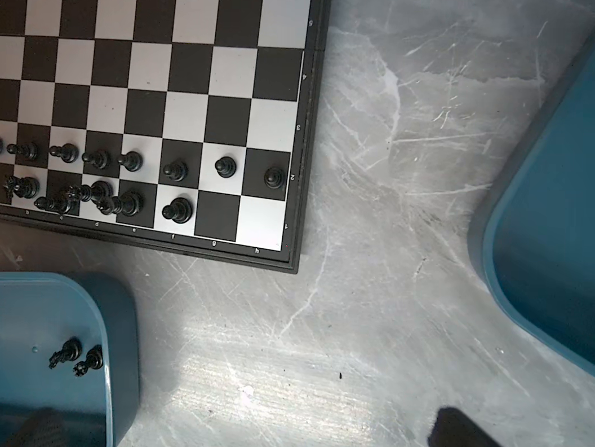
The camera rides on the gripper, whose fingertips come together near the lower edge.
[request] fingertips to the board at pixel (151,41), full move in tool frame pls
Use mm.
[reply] 74mm left, 63mm up, 277mm forward.
